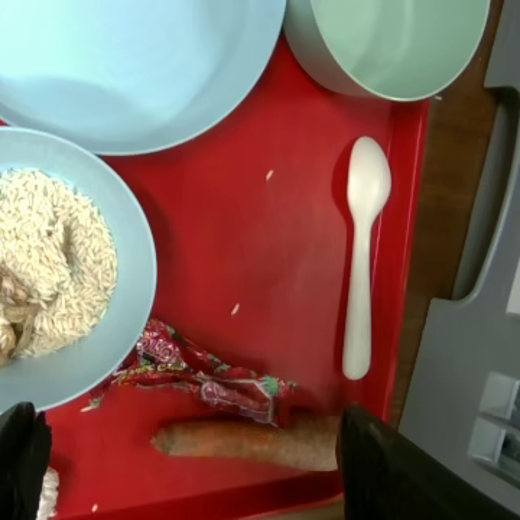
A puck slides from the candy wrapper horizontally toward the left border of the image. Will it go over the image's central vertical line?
no
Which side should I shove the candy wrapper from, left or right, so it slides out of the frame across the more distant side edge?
left
